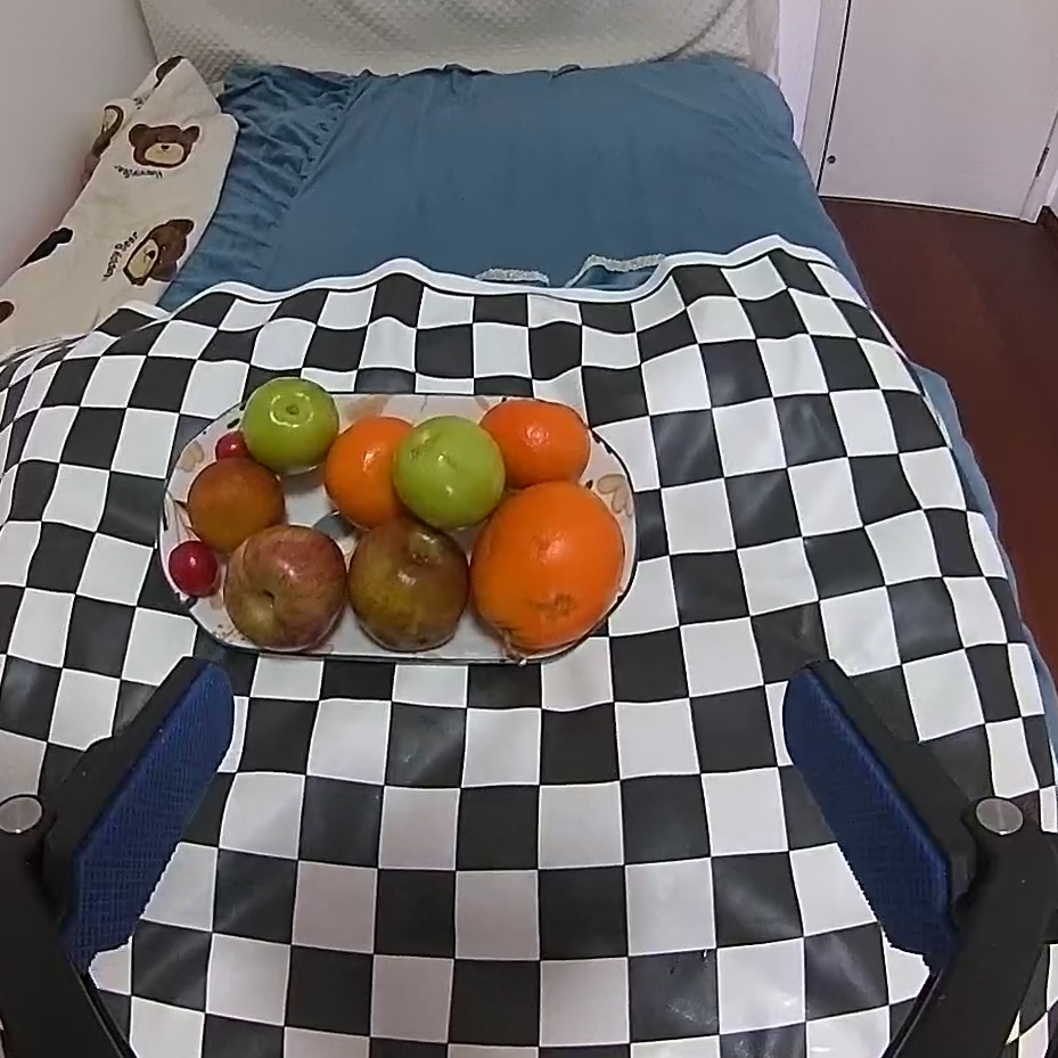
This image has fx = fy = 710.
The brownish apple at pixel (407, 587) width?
Approximately 5.9 centimetres
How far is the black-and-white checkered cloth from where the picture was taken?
Approximately 29.2 centimetres
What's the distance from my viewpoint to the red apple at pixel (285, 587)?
Approximately 31.8 centimetres
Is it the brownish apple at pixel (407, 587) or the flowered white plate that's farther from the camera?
The flowered white plate
